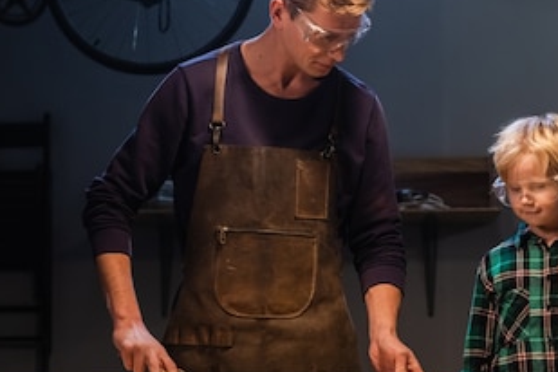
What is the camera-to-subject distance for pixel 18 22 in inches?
224

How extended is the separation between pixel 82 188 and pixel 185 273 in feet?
8.03

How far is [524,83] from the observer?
5.58 meters

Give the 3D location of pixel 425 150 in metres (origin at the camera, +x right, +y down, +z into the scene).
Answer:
(0.54, -0.13, 5.54)

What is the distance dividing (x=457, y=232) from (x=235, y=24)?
3.75 feet

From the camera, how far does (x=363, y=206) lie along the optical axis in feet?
11.0

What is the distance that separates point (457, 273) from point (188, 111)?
246cm

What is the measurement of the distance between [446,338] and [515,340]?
6.51 feet

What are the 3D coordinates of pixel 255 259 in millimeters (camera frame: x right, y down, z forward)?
(-50, 156, 3202)

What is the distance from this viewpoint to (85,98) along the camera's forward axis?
5.67 meters

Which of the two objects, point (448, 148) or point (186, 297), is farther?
point (448, 148)

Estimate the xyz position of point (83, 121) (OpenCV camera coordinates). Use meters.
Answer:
(-0.74, -0.24, 5.66)

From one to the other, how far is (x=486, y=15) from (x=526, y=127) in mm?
2003

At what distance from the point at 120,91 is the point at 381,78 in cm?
99

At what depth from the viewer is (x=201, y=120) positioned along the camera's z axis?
3.26 metres

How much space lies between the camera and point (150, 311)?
5570mm

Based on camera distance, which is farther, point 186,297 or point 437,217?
point 437,217

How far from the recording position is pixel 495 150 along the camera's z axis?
12.0ft

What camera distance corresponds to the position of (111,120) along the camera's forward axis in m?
5.66

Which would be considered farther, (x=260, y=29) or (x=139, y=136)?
(x=260, y=29)

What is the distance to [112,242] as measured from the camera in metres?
3.15
